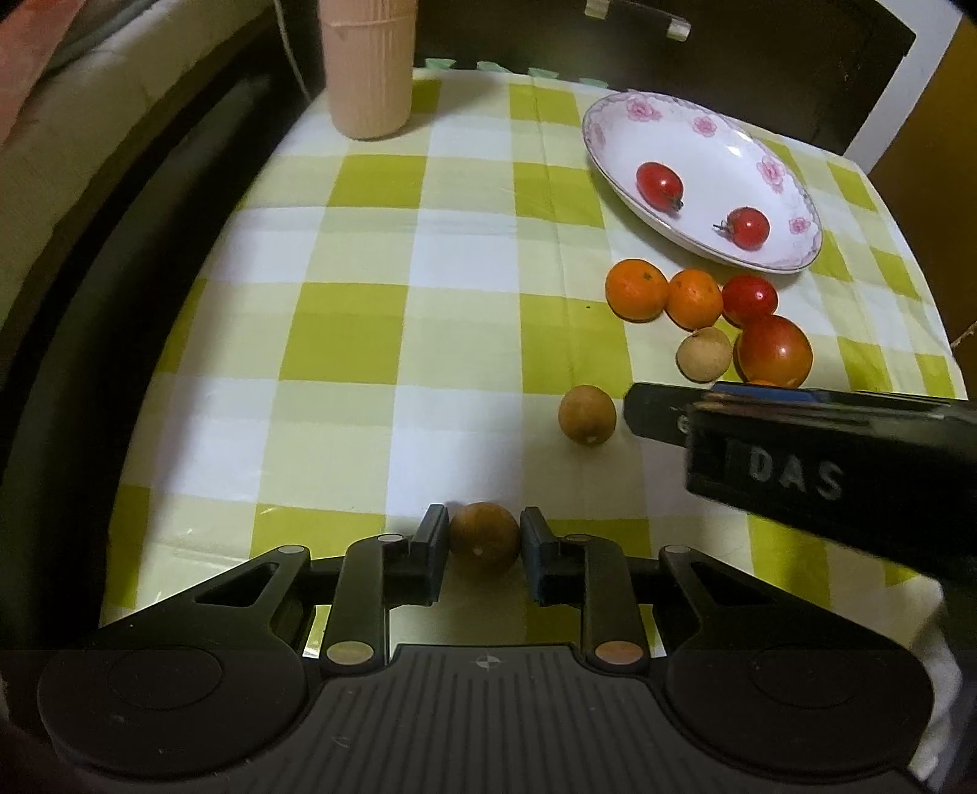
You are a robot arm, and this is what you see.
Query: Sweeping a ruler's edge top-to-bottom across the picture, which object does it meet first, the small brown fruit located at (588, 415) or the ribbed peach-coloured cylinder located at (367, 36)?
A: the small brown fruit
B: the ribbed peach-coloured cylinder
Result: B
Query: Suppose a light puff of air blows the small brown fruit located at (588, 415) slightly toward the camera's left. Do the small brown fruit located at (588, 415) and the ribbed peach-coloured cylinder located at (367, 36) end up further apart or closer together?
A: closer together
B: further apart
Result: A
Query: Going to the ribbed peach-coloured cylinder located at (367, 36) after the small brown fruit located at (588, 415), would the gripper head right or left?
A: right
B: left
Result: B
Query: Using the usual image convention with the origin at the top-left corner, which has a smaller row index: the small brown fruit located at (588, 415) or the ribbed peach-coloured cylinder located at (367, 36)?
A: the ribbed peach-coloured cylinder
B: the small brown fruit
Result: A
